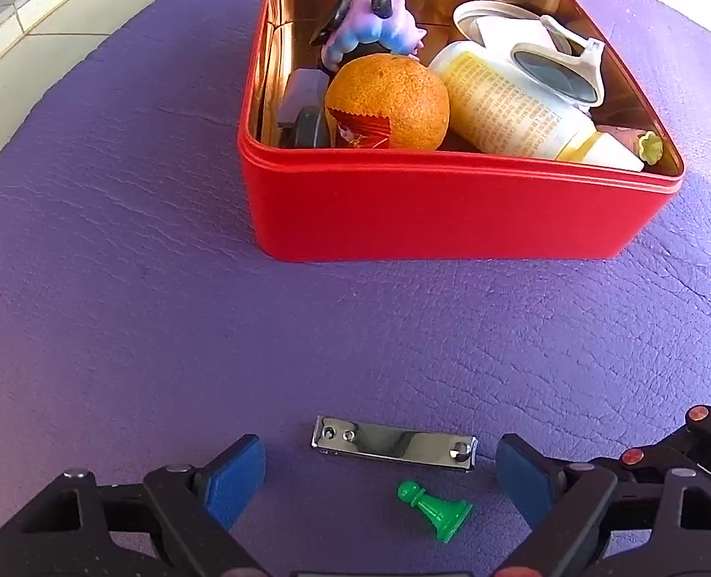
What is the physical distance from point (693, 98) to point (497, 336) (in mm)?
323

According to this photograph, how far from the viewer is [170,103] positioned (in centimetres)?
23.9

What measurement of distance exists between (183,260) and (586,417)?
0.182 metres

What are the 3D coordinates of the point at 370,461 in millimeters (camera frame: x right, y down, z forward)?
(5, 61, 158)

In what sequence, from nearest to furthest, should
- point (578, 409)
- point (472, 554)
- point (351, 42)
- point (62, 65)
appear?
point (472, 554)
point (578, 409)
point (351, 42)
point (62, 65)

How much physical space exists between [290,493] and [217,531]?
0.087m

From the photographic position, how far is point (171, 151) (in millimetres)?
222

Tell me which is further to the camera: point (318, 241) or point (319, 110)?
point (318, 241)

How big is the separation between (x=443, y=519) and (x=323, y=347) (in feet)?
0.256

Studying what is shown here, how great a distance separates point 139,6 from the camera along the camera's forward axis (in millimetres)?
337

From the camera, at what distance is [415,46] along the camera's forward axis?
21.4 cm

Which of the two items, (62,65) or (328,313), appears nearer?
(328,313)

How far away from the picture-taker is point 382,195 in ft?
0.523

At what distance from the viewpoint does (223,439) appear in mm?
159

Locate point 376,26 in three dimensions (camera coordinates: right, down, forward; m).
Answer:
(0.008, -0.125, 0.197)

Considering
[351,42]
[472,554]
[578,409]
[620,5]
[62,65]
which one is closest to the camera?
[472,554]

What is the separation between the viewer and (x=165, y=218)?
202mm

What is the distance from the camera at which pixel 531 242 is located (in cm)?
19.2

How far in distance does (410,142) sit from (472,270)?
6.1 cm

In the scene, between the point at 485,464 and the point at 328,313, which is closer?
the point at 485,464

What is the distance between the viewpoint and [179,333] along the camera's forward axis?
0.177 meters

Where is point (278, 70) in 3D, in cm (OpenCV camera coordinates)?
(-4.5, -12.6, 24.6)

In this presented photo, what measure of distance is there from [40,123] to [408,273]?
245 millimetres
